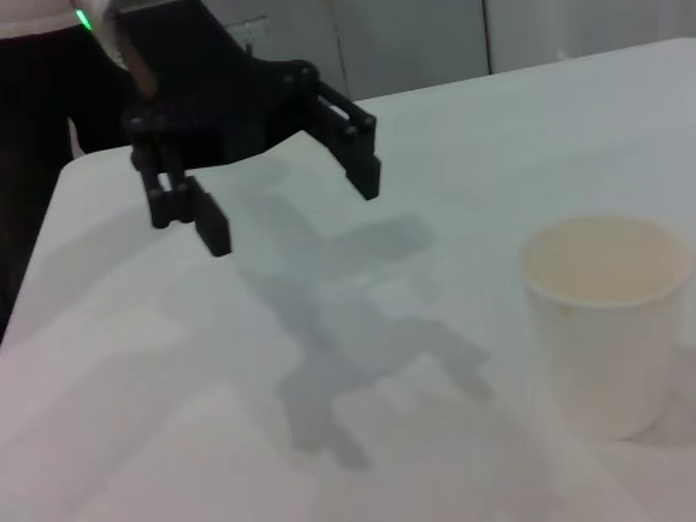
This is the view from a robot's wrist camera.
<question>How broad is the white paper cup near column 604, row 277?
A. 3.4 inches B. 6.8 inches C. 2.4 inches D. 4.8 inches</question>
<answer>C</answer>
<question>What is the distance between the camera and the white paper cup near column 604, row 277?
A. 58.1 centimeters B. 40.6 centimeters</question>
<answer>B</answer>
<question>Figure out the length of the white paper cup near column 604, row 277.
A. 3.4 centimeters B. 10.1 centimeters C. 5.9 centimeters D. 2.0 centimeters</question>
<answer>B</answer>
